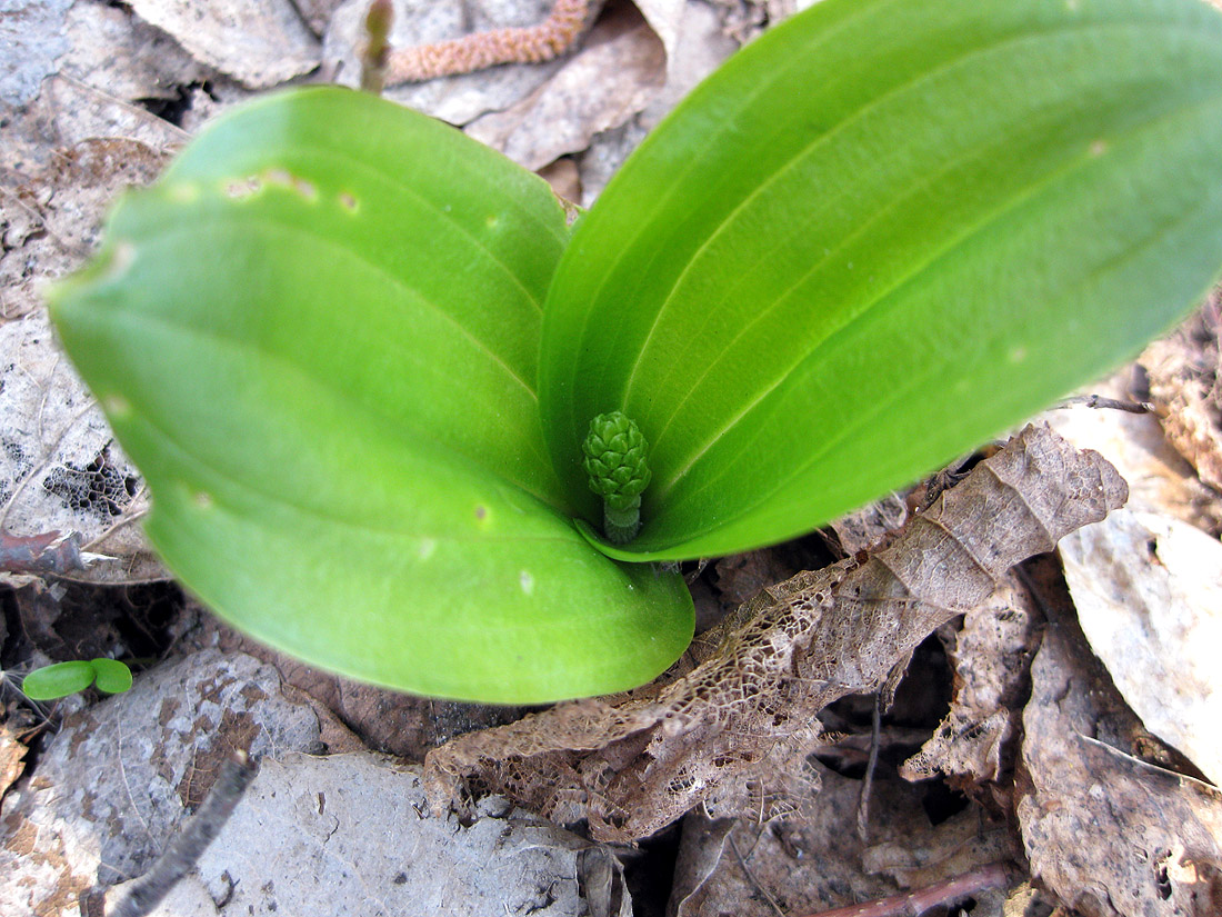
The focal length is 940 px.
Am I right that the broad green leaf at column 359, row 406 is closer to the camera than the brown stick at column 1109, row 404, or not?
Yep.
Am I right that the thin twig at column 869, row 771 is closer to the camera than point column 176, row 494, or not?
Nope.
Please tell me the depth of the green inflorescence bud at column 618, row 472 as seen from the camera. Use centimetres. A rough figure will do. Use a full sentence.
The green inflorescence bud at column 618, row 472 appears at a camera distance of 9 cm.
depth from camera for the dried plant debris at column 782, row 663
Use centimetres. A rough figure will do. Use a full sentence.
The estimated depth of the dried plant debris at column 782, row 663 from the camera is 9 cm.
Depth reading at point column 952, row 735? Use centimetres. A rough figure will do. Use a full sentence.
In camera coordinates, point column 952, row 735 has a depth of 10 cm.
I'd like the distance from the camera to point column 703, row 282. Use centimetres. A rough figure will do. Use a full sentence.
The camera depth at point column 703, row 282 is 8 cm.
